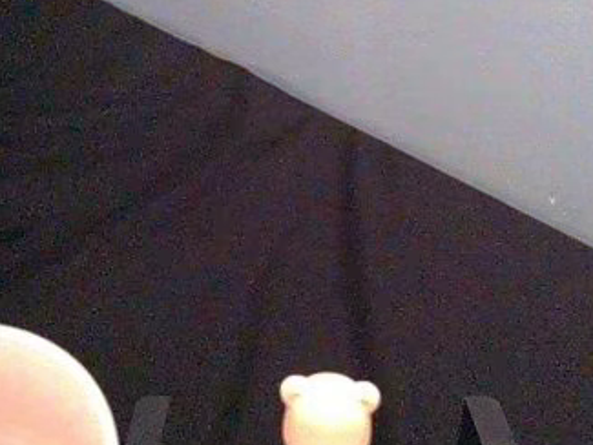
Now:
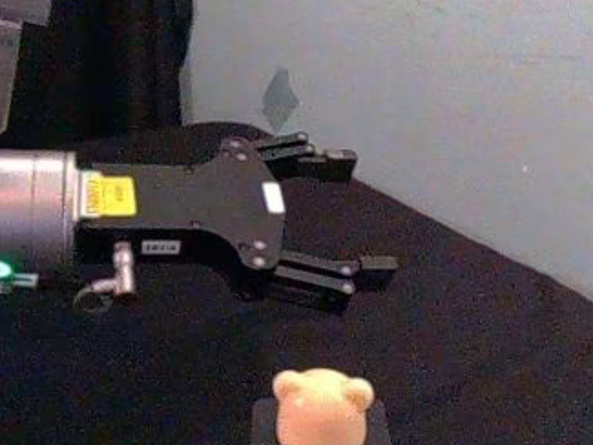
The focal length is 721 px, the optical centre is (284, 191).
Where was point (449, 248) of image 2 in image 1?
[150, 52]
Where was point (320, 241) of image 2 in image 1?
[9, 60]
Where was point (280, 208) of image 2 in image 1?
out of view
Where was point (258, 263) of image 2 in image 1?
out of view
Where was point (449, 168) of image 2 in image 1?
out of view
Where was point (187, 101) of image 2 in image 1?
out of view
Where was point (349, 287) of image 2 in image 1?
out of view
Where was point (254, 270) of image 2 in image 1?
out of view
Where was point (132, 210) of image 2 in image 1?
out of view
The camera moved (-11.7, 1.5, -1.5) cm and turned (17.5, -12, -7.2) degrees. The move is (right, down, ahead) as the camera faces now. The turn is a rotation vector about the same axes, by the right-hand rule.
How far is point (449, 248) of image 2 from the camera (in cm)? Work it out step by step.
Same point in image 1: (150, 52)
Lens distortion: small
Without the rotation = (150, 52) rotated by (-17.5, 12, 7.2) degrees = (308, 269)
Shift in x = 308 - 449 = -141 px
Pixels from centre = 308 - 284 = 24 px
Depth = (focal length × move right - pixels from centre × move ahead) / shift = (721 × (-11.7) - 24 × (-1.5)) / (-141) = (-8435.7 - (-36)) / (-141) = -8399.7 / (-141) = 59.6 cm
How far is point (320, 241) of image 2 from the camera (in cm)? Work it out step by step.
Same point in image 1: (9, 60)
Lens distortion: small
Without the rotation = (9, 60) rotated by (-17.5, 12, 7.2) degrees = (178, 261)
Shift in x = 178 - 320 = -142 px
Pixels from centre = 178 - 284 = -106 px
Depth = (focal length × move right - pixels from centre × move ahead) / shift = (721 × (-11.7) - (-106) × (-1.5)) / (-142) = (-8435.7 - 159) / (-142) = -8594.7 / (-142) = 60.5 cm
